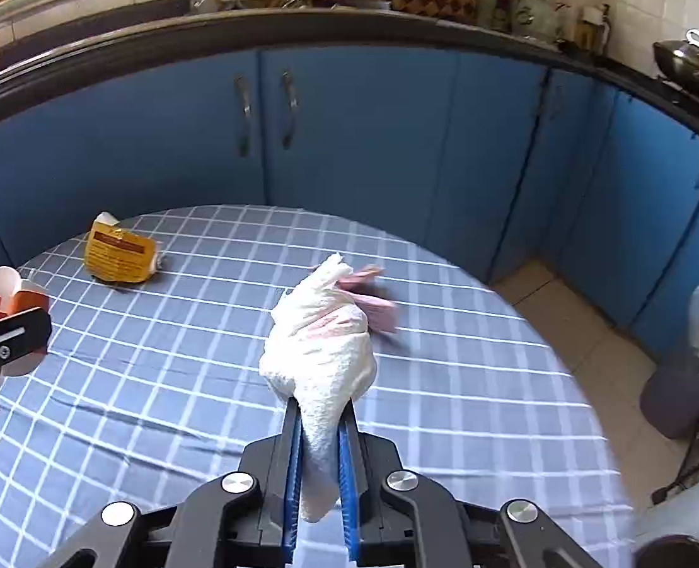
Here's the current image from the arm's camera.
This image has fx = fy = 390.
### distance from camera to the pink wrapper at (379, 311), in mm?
Approx. 246 mm

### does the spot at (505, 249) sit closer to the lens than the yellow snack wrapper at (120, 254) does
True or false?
False

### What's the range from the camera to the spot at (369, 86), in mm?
Approx. 538 mm

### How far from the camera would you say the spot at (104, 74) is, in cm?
Approx. 31.6 cm

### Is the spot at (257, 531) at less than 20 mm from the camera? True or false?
False

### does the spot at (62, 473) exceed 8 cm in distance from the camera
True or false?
True

